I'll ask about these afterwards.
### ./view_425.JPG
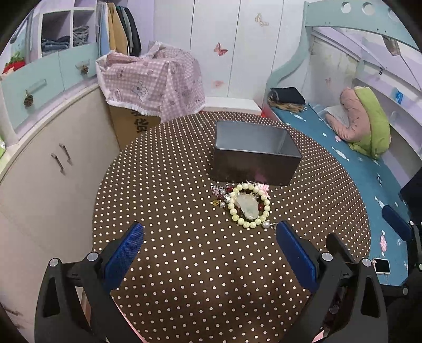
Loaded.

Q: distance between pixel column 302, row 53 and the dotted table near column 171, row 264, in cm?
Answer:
190.6 cm
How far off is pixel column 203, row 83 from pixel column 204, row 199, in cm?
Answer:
152.8 cm
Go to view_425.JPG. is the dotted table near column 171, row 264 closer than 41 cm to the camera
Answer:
Yes
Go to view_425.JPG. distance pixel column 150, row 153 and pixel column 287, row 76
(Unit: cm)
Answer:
167.1 cm
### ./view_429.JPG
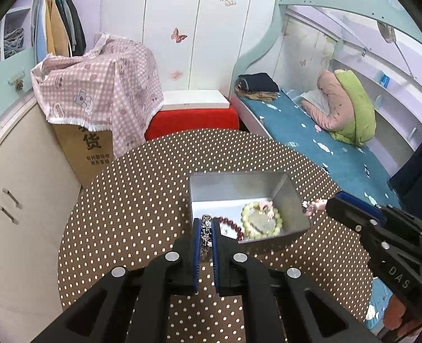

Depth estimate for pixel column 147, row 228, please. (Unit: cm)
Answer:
23.0 cm
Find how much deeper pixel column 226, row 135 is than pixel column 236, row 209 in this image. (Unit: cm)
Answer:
14.3 cm
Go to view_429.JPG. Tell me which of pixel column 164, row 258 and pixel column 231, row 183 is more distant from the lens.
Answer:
Pixel column 231, row 183
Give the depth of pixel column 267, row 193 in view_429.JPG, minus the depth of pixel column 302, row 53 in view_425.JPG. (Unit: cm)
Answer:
-82.3 cm
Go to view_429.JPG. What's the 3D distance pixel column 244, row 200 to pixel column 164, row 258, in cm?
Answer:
21.4 cm
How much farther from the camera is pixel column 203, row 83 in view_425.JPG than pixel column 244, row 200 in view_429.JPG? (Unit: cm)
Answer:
116.2 cm
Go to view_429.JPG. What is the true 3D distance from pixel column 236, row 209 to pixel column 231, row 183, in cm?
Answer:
5.3 cm
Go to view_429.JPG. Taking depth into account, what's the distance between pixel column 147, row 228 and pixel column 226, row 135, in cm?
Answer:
27.9 cm
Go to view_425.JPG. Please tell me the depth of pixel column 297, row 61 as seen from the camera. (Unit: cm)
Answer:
117.4 cm
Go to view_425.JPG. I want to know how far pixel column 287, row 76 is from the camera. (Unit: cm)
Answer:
132.2 cm
